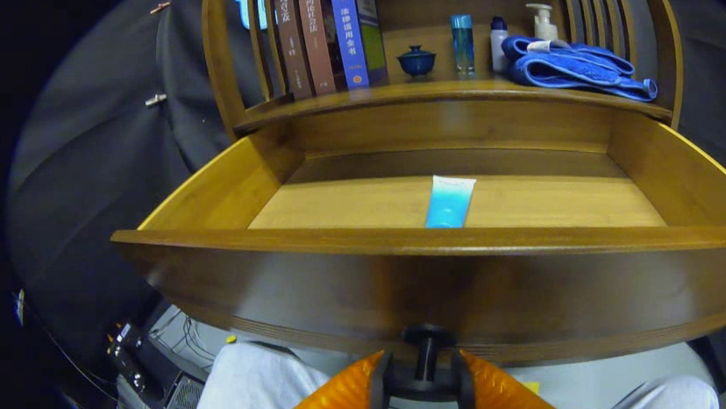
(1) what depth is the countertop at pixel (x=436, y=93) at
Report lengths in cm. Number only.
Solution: 26.7
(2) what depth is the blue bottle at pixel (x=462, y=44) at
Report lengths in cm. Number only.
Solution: 45.0
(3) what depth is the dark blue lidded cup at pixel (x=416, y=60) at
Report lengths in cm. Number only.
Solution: 45.9
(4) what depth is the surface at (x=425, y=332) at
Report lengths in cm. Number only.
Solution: 11.7
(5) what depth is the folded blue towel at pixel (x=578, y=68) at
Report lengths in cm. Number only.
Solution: 23.0
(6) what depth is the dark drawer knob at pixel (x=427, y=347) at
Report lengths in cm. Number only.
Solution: 11.2
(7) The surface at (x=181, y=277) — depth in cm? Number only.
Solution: 17.1
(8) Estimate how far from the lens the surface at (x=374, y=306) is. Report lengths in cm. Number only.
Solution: 11.9
